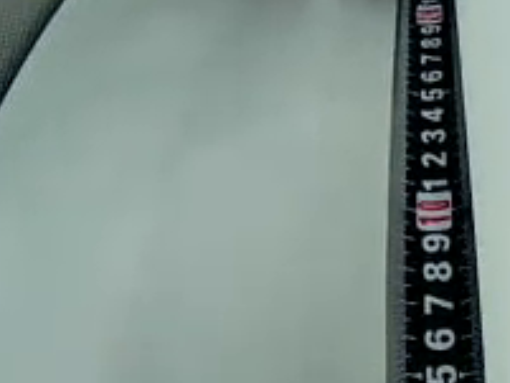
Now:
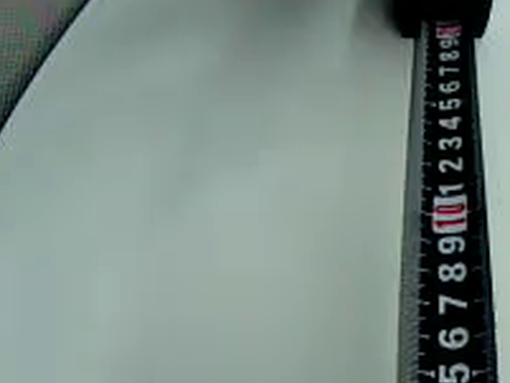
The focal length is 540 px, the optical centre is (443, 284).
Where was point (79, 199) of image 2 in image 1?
[81, 166]
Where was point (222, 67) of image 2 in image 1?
[213, 34]
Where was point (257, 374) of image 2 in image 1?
[255, 318]
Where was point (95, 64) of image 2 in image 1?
[89, 38]
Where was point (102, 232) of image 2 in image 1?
[104, 195]
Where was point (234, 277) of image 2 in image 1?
[231, 230]
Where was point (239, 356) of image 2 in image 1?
[238, 303]
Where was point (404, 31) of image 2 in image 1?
out of view
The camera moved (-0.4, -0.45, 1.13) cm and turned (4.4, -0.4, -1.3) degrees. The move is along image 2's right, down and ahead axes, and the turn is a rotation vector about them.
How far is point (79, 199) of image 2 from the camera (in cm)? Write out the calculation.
In image 1: (81, 166)
Lens distortion: too large to triangulate
Depth by eye ~ 18.6 cm
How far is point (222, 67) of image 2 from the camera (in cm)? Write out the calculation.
In image 1: (213, 34)
Lens distortion: too large to triangulate
Depth by eye ~ 21.9 cm
